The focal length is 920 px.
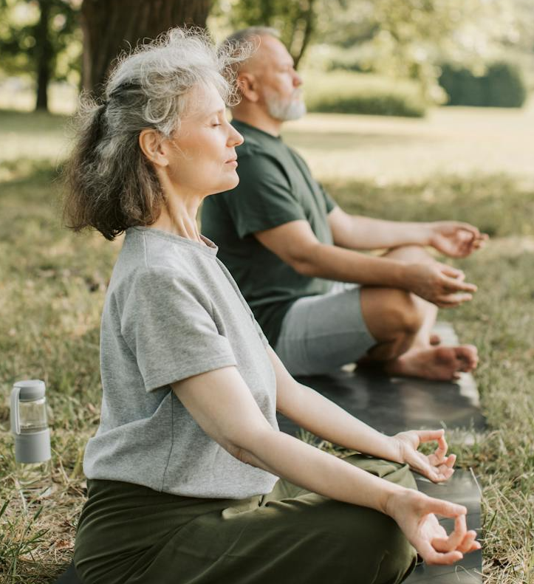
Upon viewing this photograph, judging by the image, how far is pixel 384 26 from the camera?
2354 centimetres

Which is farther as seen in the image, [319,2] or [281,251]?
[319,2]

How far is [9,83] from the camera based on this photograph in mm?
66897

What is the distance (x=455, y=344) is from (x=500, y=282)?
158 centimetres

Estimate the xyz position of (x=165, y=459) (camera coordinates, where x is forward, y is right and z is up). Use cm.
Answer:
(212, -24, -39)

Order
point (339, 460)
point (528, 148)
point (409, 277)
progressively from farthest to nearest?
point (528, 148), point (409, 277), point (339, 460)

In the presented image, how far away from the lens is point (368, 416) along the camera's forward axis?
3.71m

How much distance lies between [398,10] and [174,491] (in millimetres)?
22249

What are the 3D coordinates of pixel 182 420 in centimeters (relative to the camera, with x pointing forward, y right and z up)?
(208, -19, -29)

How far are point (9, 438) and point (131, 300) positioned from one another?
1528 mm

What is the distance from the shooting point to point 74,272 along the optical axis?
5909 millimetres

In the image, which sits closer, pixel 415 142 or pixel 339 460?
pixel 339 460

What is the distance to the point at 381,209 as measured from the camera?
859 cm

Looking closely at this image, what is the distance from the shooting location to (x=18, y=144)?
13660 mm

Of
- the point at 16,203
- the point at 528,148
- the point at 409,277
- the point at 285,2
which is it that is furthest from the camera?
the point at 285,2

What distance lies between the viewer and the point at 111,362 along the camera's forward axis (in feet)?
7.01

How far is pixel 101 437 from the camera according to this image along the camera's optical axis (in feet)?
7.24

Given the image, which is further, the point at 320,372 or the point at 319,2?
the point at 319,2

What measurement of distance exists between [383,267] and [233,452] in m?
1.85

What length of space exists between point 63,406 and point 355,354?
1.26m

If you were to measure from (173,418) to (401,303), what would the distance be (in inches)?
75.5

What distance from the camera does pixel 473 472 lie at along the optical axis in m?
3.17

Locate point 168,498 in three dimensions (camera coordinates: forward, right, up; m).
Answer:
(2.16, -0.23, -0.49)
